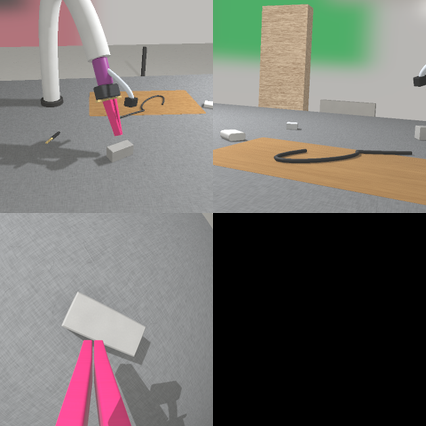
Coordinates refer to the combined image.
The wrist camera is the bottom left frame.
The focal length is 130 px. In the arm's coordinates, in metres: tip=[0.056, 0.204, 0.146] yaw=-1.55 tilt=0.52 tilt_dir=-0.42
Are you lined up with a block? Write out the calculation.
Block: at (103, 324)
Spot straight below the gripper: (81, 341)
Gap right in the picture ≈ 0.013 m
Gap up in the picture ≈ 0.019 m
Picture right, in the arm's axes = (cos(yaw), sin(yaw)) = (cos(-1.55), sin(-1.55)) = (0.021, -1.000)
Picture up, in the arm's axes = (-sin(yaw), cos(yaw)) = (1.000, 0.021)
Move = gap right × picture right + gap up × picture up = 0.013 × (0.021, -1.000) + 0.019 × (1.000, 0.021) = (0.019, -0.013) m
New position = tip + move = (0.056, 0.204) + (0.019, -0.013) = (0.075, 0.191) m
Length of the move = √(0.019² + (-0.013)²) = 0.023 m
Lined up (within 0.02 m)? 0.023 ≥ 0.02, so no
